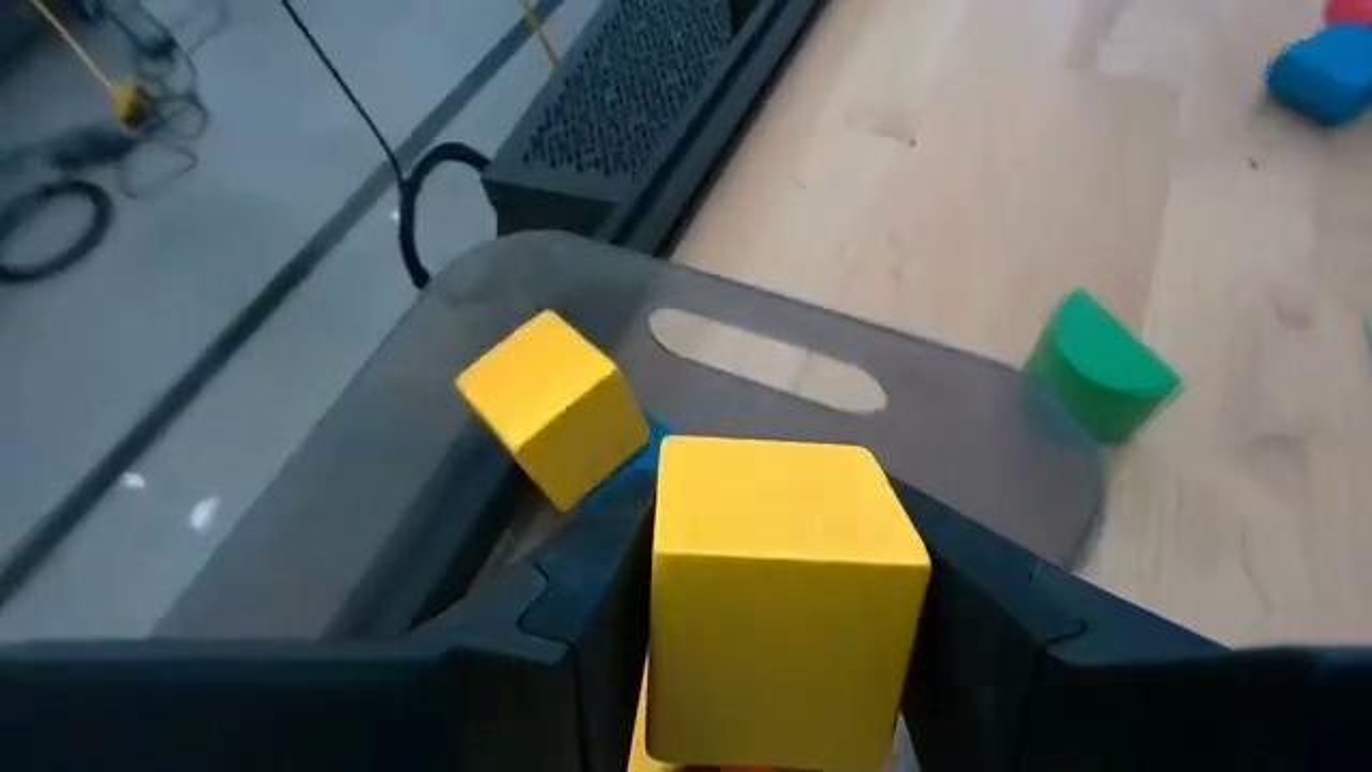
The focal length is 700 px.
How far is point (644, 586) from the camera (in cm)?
9.0
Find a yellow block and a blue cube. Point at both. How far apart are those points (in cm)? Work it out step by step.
Yellow block: at (545, 389), depth ~ 15.4 cm
Blue cube: at (1321, 67), depth ~ 25.1 cm
Difference in the image plane ~ 28.7 cm
Depth difference = 25.1 - 15.4 = 9.7 cm
Total distance = sqrt(difference in the image plane**2 + depth difference**2) = sqrt(28.7**2 + 9.7**2) = 30.3 cm
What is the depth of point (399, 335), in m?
0.15
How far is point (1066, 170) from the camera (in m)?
0.26
